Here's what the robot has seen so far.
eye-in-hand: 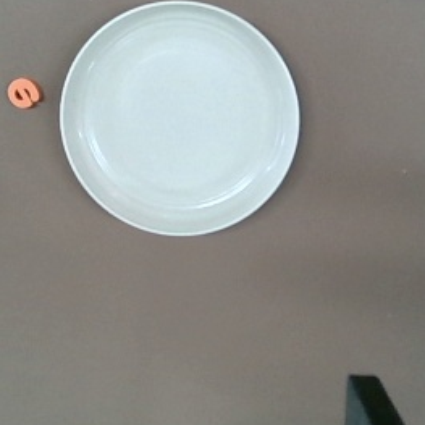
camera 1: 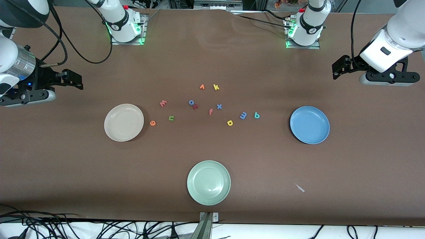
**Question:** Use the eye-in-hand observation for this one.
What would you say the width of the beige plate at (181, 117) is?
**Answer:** Roughly 20.0 cm

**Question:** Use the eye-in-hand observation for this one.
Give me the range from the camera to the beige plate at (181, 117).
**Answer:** Roughly 53.7 cm

